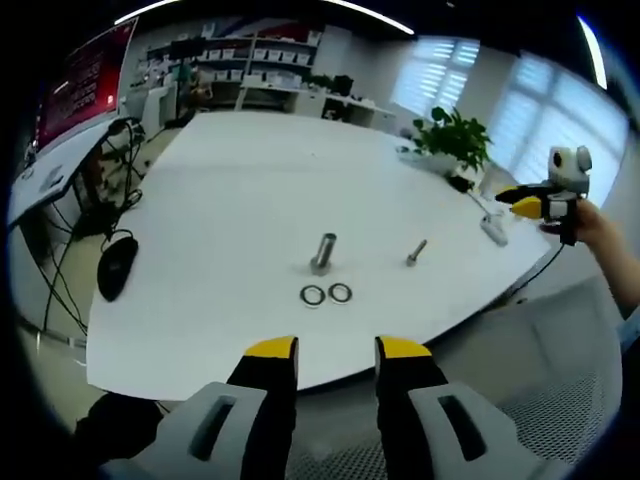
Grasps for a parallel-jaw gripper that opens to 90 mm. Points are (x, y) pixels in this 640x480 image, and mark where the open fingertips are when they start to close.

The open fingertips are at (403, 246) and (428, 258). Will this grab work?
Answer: Yes

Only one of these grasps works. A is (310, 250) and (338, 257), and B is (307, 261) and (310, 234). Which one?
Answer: A

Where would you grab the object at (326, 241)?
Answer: [[313, 250], [336, 254]]

